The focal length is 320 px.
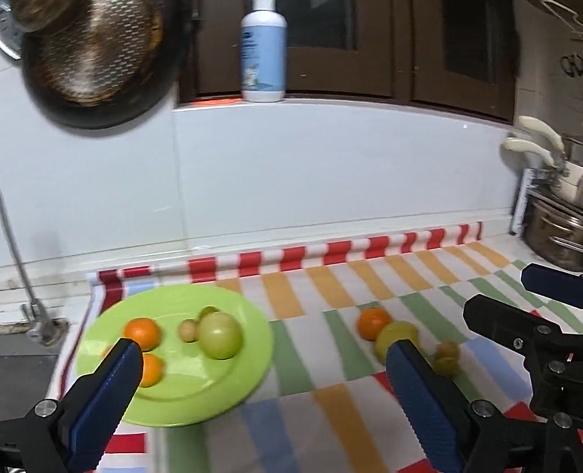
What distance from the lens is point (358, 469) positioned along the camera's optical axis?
0.205m

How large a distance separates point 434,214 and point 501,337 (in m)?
0.497

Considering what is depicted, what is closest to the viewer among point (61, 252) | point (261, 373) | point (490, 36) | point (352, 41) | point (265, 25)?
point (261, 373)

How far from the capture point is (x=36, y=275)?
37.4 cm

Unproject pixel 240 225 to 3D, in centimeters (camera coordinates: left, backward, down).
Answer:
(7.4, -46.2, -1.6)

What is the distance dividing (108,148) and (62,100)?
9.5 cm

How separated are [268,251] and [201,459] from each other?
30.4 cm

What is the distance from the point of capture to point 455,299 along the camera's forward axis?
42.2 cm

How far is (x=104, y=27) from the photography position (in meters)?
0.256

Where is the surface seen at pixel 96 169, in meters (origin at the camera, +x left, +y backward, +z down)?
(0.255, -0.362, -0.092)

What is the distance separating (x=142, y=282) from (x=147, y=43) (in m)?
0.322

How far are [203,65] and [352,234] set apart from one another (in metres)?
0.350

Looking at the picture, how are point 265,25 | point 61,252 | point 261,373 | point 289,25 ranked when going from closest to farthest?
point 261,373 → point 265,25 → point 61,252 → point 289,25

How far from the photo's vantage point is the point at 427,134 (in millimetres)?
493

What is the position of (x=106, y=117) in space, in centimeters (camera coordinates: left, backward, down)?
(21.9, -32.1, -14.8)

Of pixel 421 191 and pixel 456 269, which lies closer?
pixel 456 269

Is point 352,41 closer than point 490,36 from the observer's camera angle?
Yes

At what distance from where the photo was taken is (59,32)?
0.234 metres

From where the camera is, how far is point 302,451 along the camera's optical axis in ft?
0.727

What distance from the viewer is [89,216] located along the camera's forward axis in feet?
1.253

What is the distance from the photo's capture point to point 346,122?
17.49 inches

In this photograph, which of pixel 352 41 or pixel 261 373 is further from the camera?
pixel 352 41

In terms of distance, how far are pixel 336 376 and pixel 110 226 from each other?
0.353 meters
